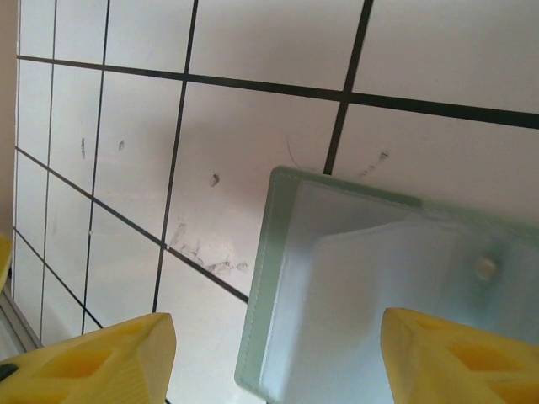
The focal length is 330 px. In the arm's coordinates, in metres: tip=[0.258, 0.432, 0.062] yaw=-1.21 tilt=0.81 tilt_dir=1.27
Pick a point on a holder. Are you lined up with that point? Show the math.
Holder: at (379, 278)
Spot straight below the gripper: (351, 293)
Error right in the picture ≈ 0.010 m
Error up in the picture ≈ 0.008 m
Picture right, in the arm's axes = (cos(yaw), sin(yaw)) = (cos(-1.21), sin(-1.21)) = (0.353, -0.936)
Picture up, in the arm's axes = (-sin(yaw), cos(yaw)) = (0.936, 0.353)
Move = error right × picture right + error up × picture up = 0.010 × (0.353, -0.936) + 0.008 × (0.936, 0.353) = (0.011, -0.007) m
Goal = tip + move = (0.258, 0.432) + (0.011, -0.007) = (0.269, 0.425) m
Distance to move = √(0.011² + (-0.007)²) = 0.013 m
Lined up (within 0.02 m)? 0.013 < 0.02, so yes
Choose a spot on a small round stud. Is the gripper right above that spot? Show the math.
Small round stud: at (484, 268)
Spot straight below the gripper: (351, 293)
Error right in the picture ≈ 0.044 m
Error up in the picture ≈ 0.014 m
Picture right, in the arm's axes = (cos(yaw), sin(yaw)) = (cos(-1.21), sin(-1.21)) = (0.353, -0.936)
Picture up, in the arm's axes = (-sin(yaw), cos(yaw)) = (0.936, 0.353)
Move = error right × picture right + error up × picture up = 0.044 × (0.353, -0.936) + 0.014 × (0.936, 0.353) = (0.029, -0.036) m
Goal = tip + move = (0.258, 0.432) + (0.029, -0.036) = (0.287, 0.396) m
Distance to move = √(0.029² + (-0.036)²) = 0.046 m
Lined up (within 0.02 m)? 0.046 ≥ 0.02, so no
